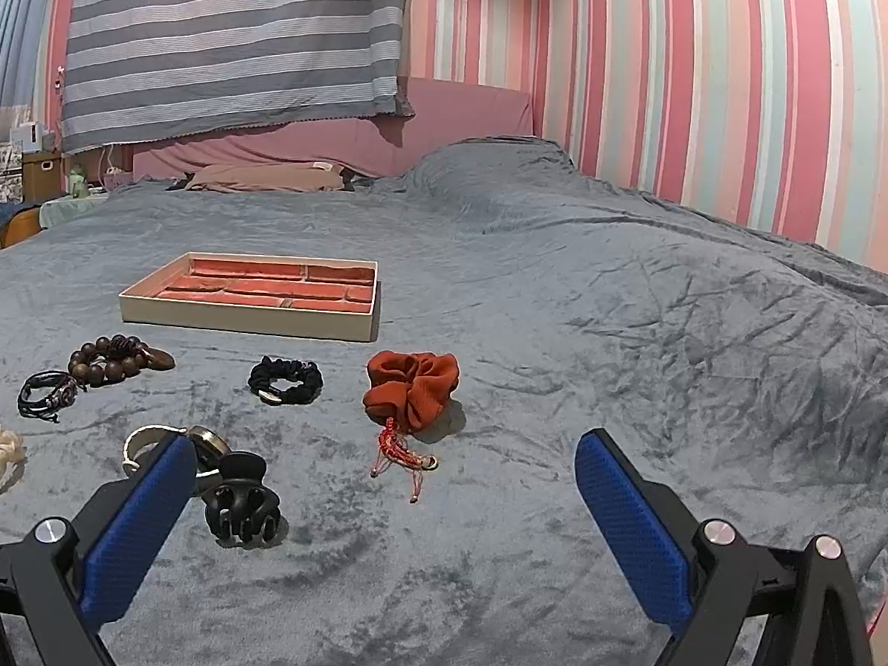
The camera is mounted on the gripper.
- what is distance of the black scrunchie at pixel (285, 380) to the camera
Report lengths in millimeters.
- 438 mm.
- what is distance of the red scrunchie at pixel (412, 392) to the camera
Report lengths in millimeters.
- 362 mm.
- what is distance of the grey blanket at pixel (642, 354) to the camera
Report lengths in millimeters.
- 464 mm.
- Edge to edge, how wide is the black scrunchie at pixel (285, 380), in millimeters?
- 69 mm.
